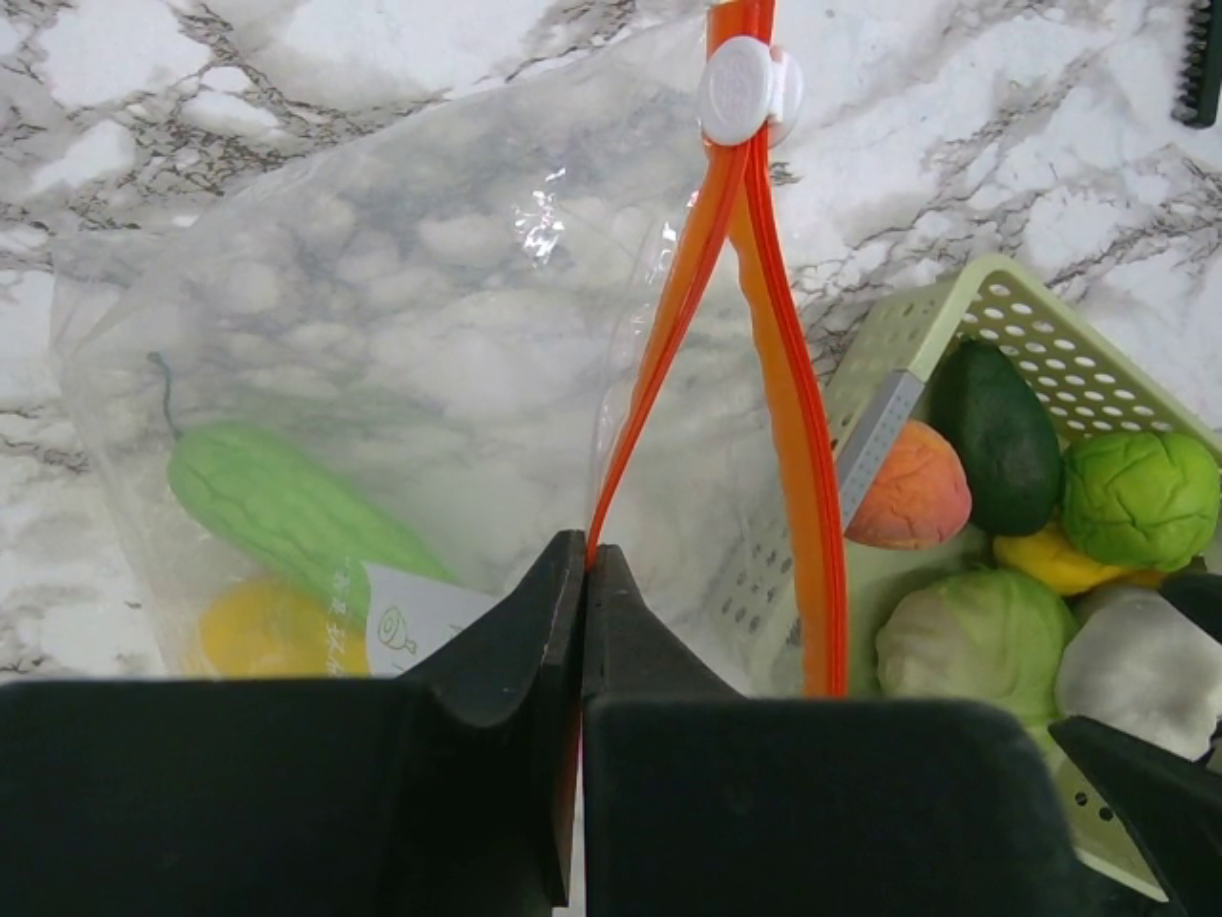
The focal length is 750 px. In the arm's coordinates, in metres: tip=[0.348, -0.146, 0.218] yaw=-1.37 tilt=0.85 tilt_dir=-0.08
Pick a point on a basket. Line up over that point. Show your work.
Basket: at (1093, 392)
Going straight down, the gripper lands at: (471, 481)
Offset right in the picture ≈ 0.293 m
Offset up in the picture ≈ 0.039 m
Picture right, in the arm's axes = (cos(yaw), sin(yaw)) = (cos(-1.37), sin(-1.37)) = (0.199, -0.980)
Picture up, in the arm's axes = (-sin(yaw), cos(yaw)) = (0.980, 0.199)
Move = offset right × picture right + offset up × picture up = 0.293 × (0.199, -0.980) + 0.039 × (0.980, 0.199) = (0.097, -0.279) m
Target = tip + move = (0.348, -0.146) + (0.097, -0.279) = (0.445, -0.425) m
Distance to move = √(0.097² + (-0.279)²) = 0.295 m
Lined up to begin with (within 0.02 m)? 0.295 ≥ 0.02, so no
